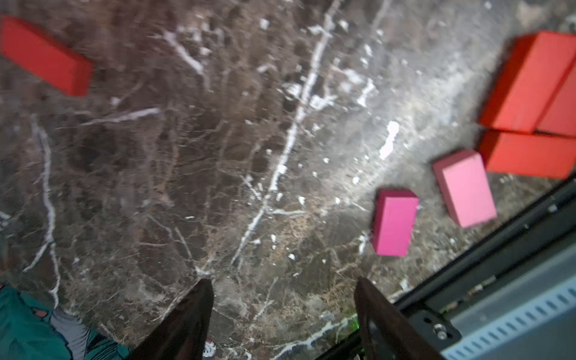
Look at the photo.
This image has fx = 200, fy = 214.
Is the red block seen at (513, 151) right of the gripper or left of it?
Right.
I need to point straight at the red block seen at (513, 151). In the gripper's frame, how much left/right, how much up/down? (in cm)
17.8 cm to the right; 3.3 cm up.
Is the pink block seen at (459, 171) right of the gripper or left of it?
Right.
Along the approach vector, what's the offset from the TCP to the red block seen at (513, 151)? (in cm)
8.3 cm.
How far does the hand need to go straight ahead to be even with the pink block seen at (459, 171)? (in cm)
8.5 cm.
